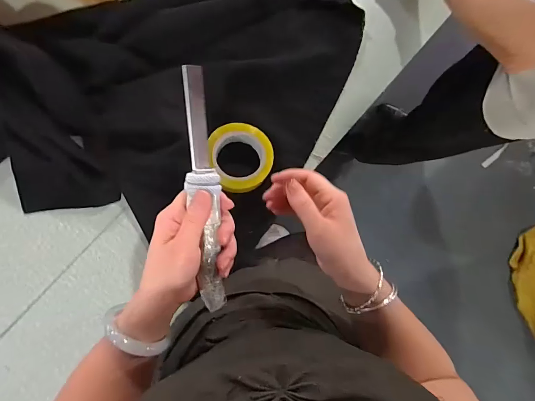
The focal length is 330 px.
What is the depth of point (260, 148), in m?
0.521
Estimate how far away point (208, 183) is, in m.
0.285
